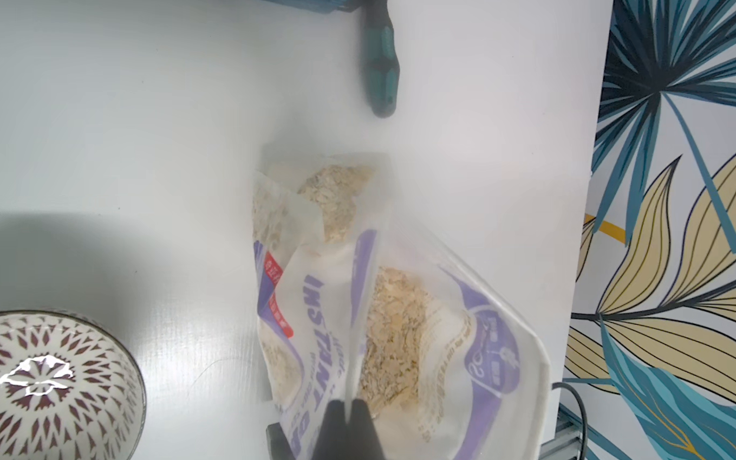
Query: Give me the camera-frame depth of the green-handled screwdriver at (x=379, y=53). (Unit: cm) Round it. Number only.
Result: 28
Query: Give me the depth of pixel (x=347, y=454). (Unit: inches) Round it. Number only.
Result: 3
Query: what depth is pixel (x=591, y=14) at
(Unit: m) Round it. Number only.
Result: 0.46
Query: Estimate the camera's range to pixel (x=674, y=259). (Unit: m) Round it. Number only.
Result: 0.48
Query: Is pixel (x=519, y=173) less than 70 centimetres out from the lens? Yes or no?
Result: Yes
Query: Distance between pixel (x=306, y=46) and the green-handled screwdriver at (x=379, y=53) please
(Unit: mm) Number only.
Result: 58
